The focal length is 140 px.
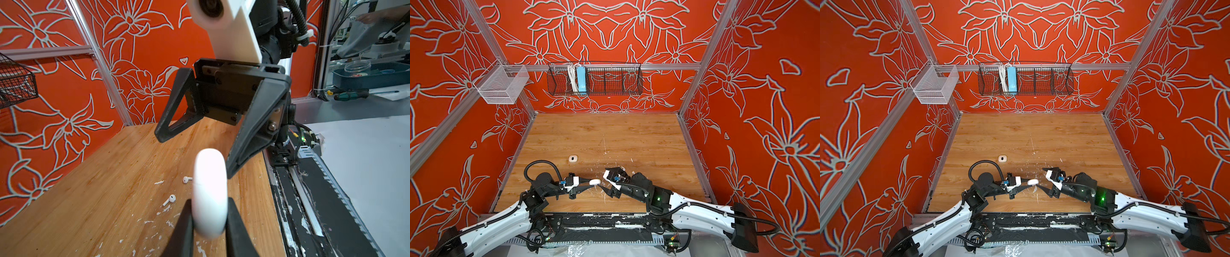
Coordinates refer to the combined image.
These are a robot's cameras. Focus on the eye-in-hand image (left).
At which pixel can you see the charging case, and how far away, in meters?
(209, 193), 0.072 meters

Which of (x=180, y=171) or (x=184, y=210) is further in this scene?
(x=180, y=171)

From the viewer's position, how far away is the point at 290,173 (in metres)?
0.349

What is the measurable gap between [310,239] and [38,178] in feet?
2.611

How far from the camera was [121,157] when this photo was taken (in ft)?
1.846

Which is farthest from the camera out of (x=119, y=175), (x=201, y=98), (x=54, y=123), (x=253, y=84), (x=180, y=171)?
(x=54, y=123)

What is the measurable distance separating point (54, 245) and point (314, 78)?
96.5 cm

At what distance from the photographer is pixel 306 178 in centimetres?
32.6

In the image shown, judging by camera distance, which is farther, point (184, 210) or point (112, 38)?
point (112, 38)

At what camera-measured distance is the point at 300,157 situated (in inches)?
14.90

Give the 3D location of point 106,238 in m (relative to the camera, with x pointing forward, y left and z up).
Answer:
(0.305, 0.216, -0.228)

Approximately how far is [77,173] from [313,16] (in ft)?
3.417

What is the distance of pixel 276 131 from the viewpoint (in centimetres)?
14.0

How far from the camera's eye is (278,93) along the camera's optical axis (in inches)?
4.38

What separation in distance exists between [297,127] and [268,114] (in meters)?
0.439

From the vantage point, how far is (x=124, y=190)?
41.2 cm

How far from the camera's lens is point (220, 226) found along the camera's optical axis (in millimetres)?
72

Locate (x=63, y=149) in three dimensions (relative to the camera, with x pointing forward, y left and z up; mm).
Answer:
(572, 575, -96)
